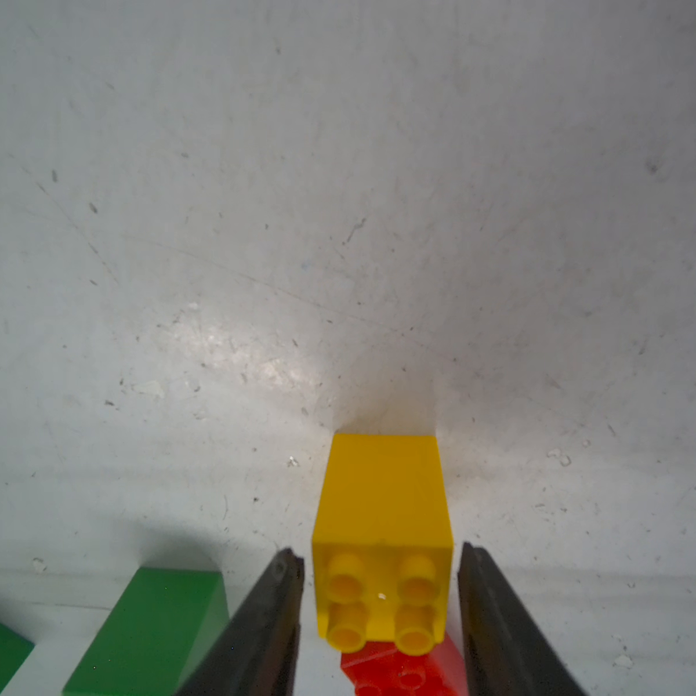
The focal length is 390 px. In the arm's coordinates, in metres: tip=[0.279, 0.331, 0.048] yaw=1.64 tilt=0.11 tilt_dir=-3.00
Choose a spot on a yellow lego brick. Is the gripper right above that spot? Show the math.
Yellow lego brick: pixel (383, 544)
Spot straight below the gripper: (385, 571)
Gap right in the picture ≈ -0.001 m
Gap up in the picture ≈ 0.011 m
Picture right, in the arm's axes = (cos(yaw), sin(yaw)) = (cos(1.64), sin(1.64)) = (-0.069, 0.998)
Picture up, in the arm's axes = (-sin(yaw), cos(yaw)) = (-0.998, -0.069)
Move = gap right × picture right + gap up × picture up = -0.001 × (-0.069, 0.998) + 0.011 × (-0.998, -0.069) = (-0.011, -0.002) m
Goal = tip + move = (0.279, 0.331) + (-0.011, -0.002) = (0.268, 0.329) m
Length of the move = √((-0.011)² + (-0.002)²) = 0.011 m
Lined up (within 0.02 m)? 0.011 < 0.02, so yes
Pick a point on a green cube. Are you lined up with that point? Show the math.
Green cube: pixel (166, 622)
Spot straight below the gripper: (385, 571)
Gap right in the picture ≈ -0.075 m
Gap up in the picture ≈ -0.049 m
Picture right, in the arm's axes = (cos(yaw), sin(yaw)) = (cos(1.64), sin(1.64)) = (-0.069, 0.998)
Picture up, in the arm's axes = (-sin(yaw), cos(yaw)) = (-0.998, -0.069)
Move = gap right × picture right + gap up × picture up = -0.075 × (-0.069, 0.998) + (-0.049) × (-0.998, -0.069) = (0.054, -0.071) m
Goal = tip + move = (0.279, 0.331) + (0.054, -0.071) = (0.333, 0.260) m
Length of the move = √(0.054² + (-0.071)²) = 0.089 m
Lined up (within 0.02 m)? 0.089 ≥ 0.02, so no
